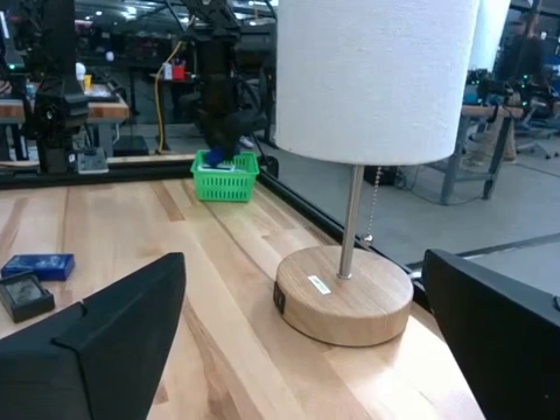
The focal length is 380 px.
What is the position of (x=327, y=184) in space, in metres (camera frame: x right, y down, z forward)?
(0.439, -0.235, 3.564)

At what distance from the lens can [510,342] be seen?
0.242ft

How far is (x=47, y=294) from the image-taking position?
13.94 inches

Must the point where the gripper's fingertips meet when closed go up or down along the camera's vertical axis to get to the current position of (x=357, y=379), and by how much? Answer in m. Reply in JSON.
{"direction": "down", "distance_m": 0.120}

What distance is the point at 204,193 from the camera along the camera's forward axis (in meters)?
0.646

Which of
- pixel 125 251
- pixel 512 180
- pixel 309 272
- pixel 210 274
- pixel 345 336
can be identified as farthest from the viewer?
pixel 512 180

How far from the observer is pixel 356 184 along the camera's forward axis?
1.129 feet

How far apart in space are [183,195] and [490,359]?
2.068 ft

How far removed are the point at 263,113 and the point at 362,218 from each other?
2371mm

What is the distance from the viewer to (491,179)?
3.438 m

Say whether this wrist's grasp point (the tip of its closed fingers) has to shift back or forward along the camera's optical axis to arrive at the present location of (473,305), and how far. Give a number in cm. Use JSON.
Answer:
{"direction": "back", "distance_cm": 2.5}

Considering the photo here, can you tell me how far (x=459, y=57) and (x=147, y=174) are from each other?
60.1cm

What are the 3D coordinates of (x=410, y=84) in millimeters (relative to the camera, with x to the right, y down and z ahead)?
(88, -85, 258)

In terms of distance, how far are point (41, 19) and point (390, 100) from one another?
1.915ft

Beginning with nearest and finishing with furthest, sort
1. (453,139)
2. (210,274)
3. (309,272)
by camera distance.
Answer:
(453,139) < (309,272) < (210,274)

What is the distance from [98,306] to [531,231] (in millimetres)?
3416

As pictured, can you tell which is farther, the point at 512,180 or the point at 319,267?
the point at 512,180

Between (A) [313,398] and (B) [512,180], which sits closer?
(A) [313,398]

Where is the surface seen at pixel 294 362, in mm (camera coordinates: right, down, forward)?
(12, 129, 322)

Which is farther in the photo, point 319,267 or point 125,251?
point 125,251

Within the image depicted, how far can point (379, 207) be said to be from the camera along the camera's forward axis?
3159 mm

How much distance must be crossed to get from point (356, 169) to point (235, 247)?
230 millimetres

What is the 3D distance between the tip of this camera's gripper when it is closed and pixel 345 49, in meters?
0.195

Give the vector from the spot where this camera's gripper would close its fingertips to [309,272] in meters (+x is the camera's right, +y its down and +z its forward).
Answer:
(0.021, 0.046, 0.285)

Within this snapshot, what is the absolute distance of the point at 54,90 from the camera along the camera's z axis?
0.603 m

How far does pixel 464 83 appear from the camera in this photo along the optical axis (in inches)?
11.44

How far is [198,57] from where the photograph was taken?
57.9cm
